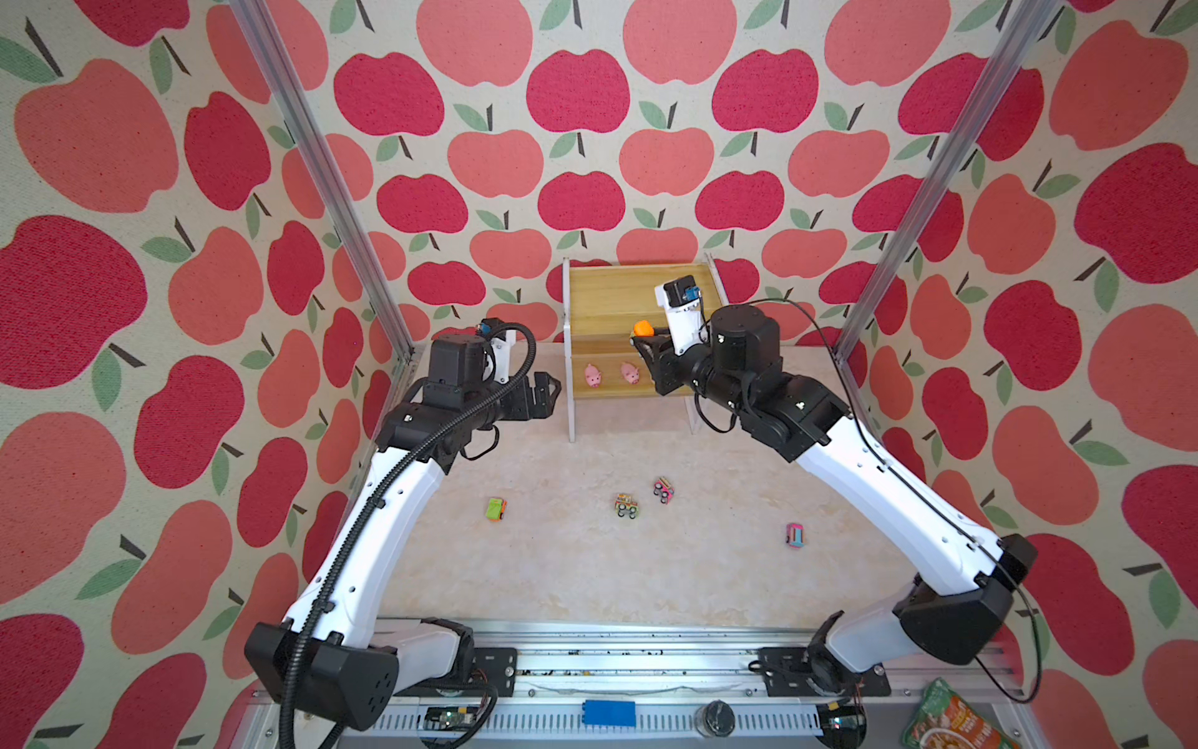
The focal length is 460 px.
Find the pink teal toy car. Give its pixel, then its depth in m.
(796, 537), 0.875 m
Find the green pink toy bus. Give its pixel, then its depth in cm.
(624, 506), 91.5 cm
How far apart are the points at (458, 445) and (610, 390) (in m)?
0.470
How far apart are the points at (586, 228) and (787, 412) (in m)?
0.706
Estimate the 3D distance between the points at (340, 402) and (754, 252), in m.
0.975
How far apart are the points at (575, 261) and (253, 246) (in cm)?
62.2
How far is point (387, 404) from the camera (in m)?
1.183
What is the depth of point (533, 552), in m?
0.891
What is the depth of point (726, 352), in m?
0.492
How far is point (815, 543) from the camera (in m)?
0.899
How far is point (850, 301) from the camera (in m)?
1.146
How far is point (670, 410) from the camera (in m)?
1.107
